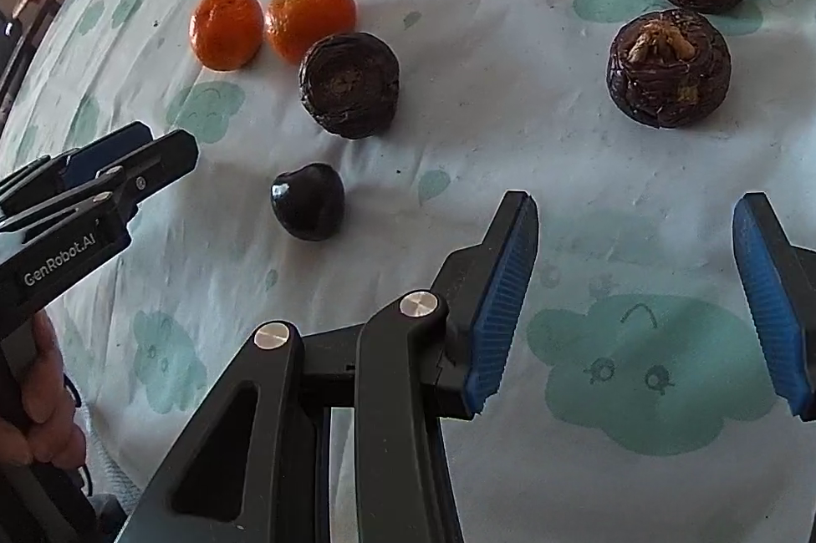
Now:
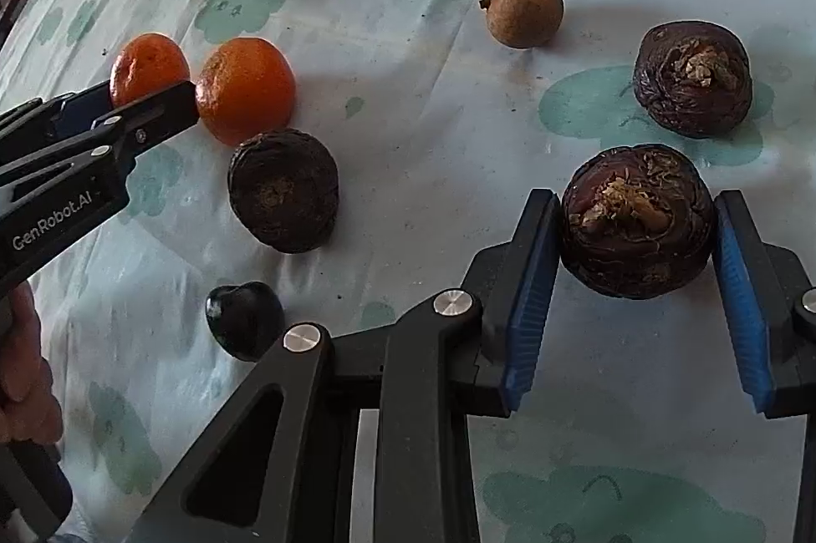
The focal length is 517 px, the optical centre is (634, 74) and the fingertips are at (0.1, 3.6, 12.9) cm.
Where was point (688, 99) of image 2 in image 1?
out of view
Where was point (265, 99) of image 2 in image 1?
[331, 15]
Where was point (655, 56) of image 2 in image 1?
out of view
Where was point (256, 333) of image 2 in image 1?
[319, 213]
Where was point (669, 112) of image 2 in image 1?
out of view
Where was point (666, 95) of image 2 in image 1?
out of view
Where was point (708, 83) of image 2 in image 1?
out of view
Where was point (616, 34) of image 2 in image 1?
out of view
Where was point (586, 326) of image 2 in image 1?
[620, 166]
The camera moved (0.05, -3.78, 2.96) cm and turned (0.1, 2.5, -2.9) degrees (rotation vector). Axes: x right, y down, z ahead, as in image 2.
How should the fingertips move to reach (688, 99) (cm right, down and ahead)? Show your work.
Same point in image 1: out of view, so can't triangulate
Depth ≈ 13.8 cm
Right of the camera = (x - centre x) × depth / focal length = (688 - 634) × 13.8 / 517 = 1.4 cm
Down from the camera = (y - centre y) × depth / focal length = (99 - 74) × 13.8 / 517 = 0.7 cm
From the fingertips = (right, down, depth) - fingertips = (1.4, 0.7, 13.8) - (0.1, 3.6, 12.9) = (1.3, -2.9, 0.9) cm
If I closed now, would that point be between the fingertips? no
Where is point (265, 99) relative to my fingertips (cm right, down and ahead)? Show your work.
Same point in image 1: (331, 15)
Lens distortion: too large to triangulate
Depth ≈ 14.5 cm
Right of the camera ≈ -12.7 cm
Down from the camera ≈ 0.9 cm
From the fingertips = (right, down, depth) - fingertips = (-12.7, 0.9, 14.5) - (0.1, 3.6, 12.9) = (-12.8, -2.7, 1.6) cm
If I closed now, would that point be between the fingertips? no
